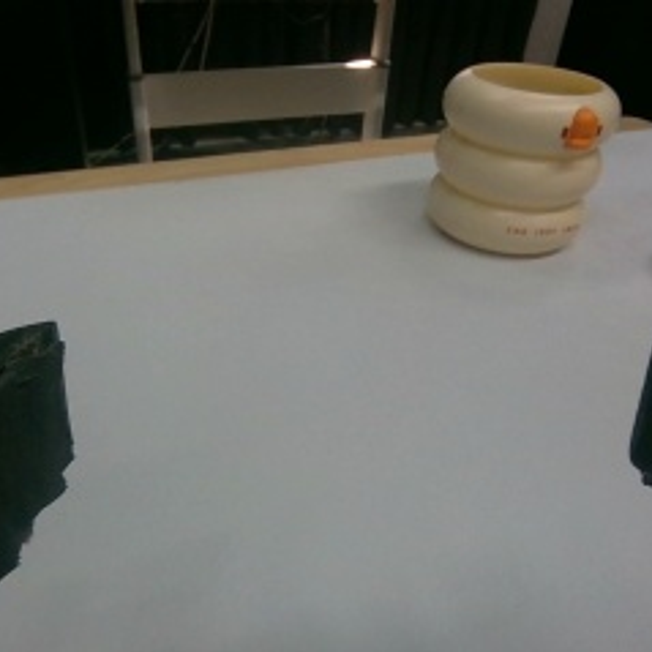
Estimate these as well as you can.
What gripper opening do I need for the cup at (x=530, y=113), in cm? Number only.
9.7
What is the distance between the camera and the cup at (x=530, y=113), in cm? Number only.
32.8
